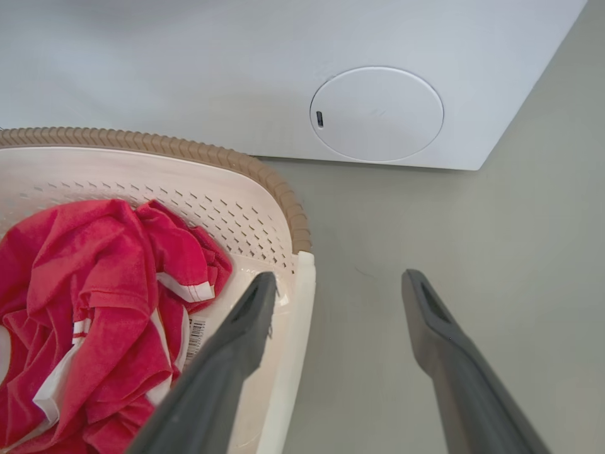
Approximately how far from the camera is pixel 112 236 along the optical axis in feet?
0.785

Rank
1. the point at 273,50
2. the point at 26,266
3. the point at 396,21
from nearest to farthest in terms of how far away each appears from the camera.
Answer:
the point at 396,21 → the point at 273,50 → the point at 26,266

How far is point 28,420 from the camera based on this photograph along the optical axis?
0.715ft

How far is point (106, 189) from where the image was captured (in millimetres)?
253

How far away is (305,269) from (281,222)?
0.052 m

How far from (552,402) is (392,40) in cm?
29.1

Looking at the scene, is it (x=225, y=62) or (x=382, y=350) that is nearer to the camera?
(x=225, y=62)

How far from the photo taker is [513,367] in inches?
9.33

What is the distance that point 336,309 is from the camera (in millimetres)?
281

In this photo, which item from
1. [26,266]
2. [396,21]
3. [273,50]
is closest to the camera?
[396,21]

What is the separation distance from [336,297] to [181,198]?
156mm

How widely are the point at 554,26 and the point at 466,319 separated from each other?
0.714 feet

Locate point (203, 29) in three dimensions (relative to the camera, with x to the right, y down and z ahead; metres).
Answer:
(-0.058, -0.117, 0.187)

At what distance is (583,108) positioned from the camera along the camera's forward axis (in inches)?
11.76

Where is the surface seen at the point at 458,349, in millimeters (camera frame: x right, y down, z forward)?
(36, 29, 69)

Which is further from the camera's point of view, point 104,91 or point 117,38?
point 104,91

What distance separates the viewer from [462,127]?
217mm

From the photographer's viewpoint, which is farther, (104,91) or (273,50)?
(104,91)

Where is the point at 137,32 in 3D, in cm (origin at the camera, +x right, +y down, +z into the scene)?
(-10.3, -12.1, 19.9)

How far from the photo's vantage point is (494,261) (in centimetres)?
26.8

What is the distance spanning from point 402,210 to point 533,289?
0.443ft

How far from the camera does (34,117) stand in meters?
0.323

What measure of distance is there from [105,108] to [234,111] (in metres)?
0.123
